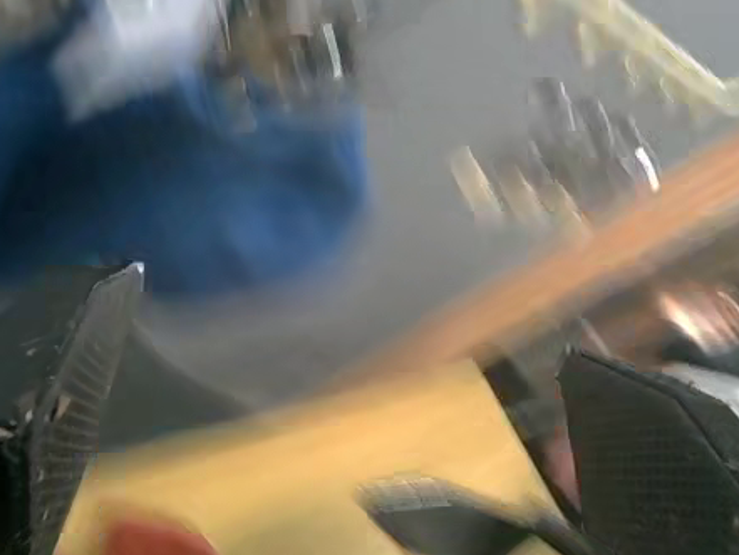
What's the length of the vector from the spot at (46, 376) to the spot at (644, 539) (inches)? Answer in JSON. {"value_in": 2.7}
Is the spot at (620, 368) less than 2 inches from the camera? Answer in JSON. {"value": false}
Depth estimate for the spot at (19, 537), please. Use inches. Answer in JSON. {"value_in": 2.3}
